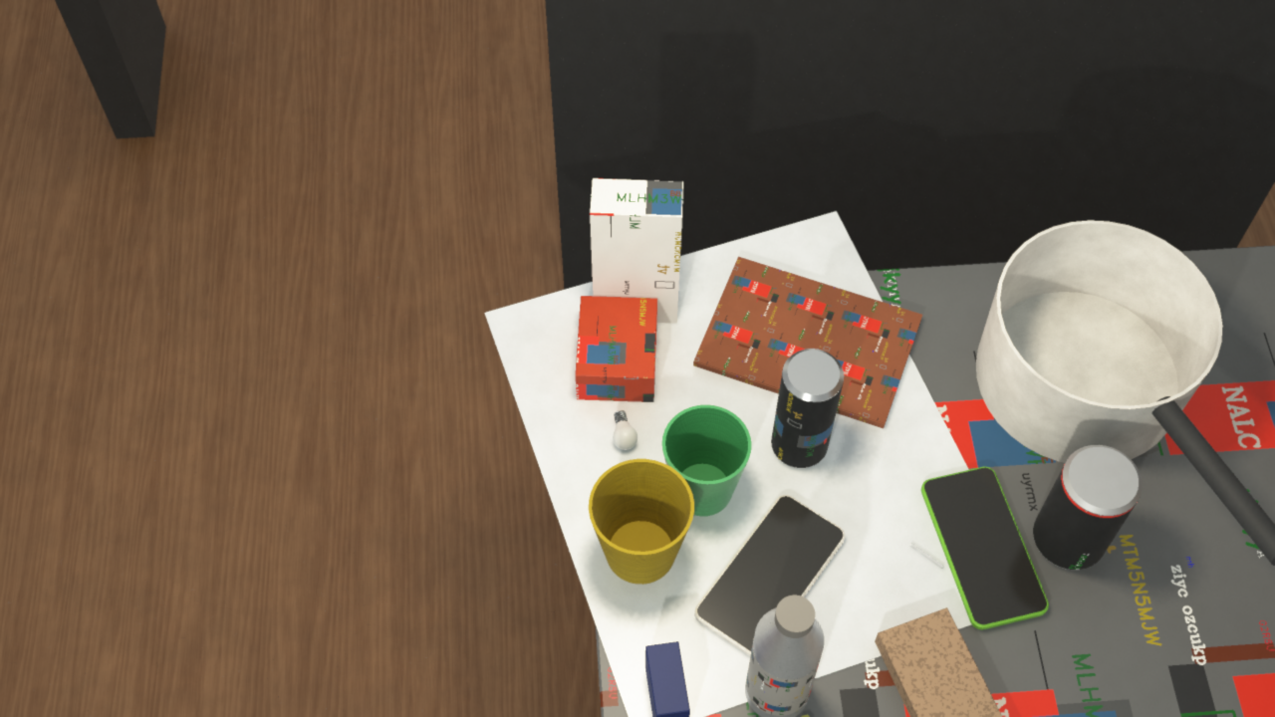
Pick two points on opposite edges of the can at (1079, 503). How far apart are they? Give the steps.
Real size ≈ 6.4 cm
Edge pixels: (1051, 489), (1121, 525)
Size in the image = √((1121 - 1051)² + (525 - 489)²) = 79 px
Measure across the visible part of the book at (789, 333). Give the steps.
Real size ≈ 18.9 cm
Edge pixels: (715, 309), (903, 371)
Size in the image = √((903 - 715)² + (371 - 309)²) = 198 px
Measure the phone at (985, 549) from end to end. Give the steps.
Real size ≈ 14.5 cm
Edge pixels: (956, 473), (1013, 621)
Size in the image = √((1013 - 956)² + (621 - 473)²) = 159 px
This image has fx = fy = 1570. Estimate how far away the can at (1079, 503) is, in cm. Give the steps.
Depth = focal length × real size / size in the image = 1570 × 6.4 / 79 = 127.2 cm
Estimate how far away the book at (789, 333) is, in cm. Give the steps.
Depth = focal length × real size / size in the image = 1570 × 18.9 / 198 = 149.9 cm
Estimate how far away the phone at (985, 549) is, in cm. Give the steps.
Depth = focal length × real size / size in the image = 1570 × 14.5 / 159 = 143.2 cm
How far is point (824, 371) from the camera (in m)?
1.35
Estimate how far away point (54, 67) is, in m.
2.89
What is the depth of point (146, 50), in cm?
278.8
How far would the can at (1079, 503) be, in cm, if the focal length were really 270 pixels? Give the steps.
Depth = focal length × real size / size in the image = 270 × 6.4 / 79 = 21.9 cm
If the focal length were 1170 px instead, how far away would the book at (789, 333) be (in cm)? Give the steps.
Depth = focal length × real size / size in the image = 1170 × 18.9 / 198 = 111.7 cm
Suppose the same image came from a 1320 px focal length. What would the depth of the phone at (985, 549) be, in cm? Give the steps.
Depth = focal length × real size / size in the image = 1320 × 14.5 / 159 = 120.4 cm
